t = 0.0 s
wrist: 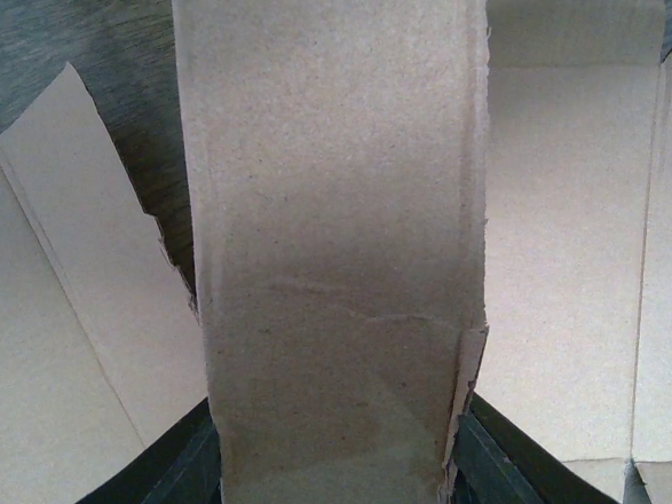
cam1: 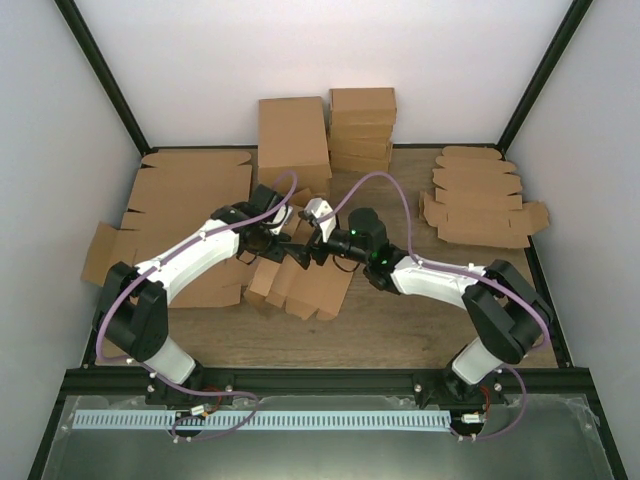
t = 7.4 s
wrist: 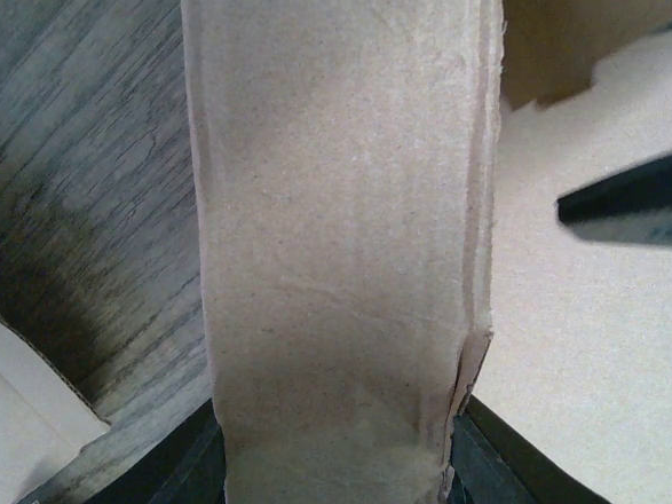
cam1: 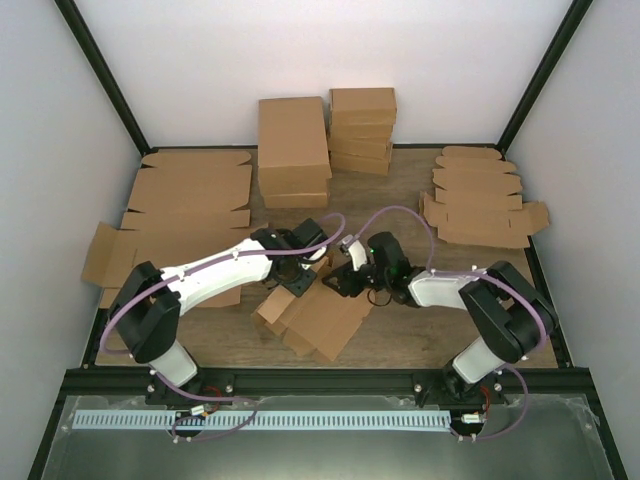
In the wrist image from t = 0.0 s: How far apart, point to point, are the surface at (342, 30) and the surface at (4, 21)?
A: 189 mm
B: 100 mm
A: 189 mm
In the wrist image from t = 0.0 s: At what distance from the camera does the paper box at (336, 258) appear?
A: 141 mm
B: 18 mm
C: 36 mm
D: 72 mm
D: 72 mm
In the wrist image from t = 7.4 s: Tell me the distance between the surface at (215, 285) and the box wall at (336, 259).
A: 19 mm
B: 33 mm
A: 19 mm
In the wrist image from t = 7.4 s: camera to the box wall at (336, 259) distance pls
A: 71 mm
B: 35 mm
A: 71 mm
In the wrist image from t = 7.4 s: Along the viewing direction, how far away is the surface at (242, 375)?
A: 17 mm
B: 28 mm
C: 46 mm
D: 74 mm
D: 74 mm
